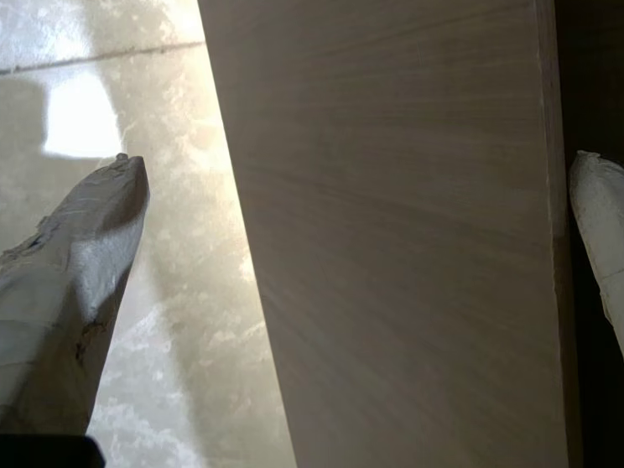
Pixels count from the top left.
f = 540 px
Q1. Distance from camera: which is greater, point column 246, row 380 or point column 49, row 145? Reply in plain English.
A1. Point column 246, row 380 sits farther back.

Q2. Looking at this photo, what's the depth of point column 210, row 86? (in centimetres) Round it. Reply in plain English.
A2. 51 cm, roughly.

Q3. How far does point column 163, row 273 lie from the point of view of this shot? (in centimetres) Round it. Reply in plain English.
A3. I'd estimate 53 cm.

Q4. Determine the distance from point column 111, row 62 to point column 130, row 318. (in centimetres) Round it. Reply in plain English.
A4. They're about 24 cm apart.

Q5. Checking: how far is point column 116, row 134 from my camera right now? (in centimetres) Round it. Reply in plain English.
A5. Somewhere near 49 cm.

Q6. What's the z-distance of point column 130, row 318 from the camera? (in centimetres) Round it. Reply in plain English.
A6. 53 cm from the camera.

